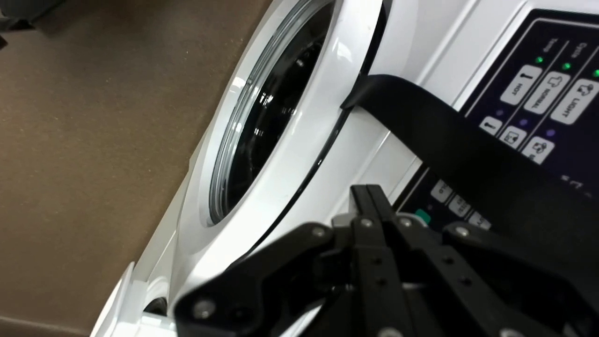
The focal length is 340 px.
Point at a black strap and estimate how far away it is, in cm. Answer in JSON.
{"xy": [535, 209], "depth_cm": 16.2}
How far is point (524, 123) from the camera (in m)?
0.187
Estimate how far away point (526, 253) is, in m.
0.106
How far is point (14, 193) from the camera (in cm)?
99.8
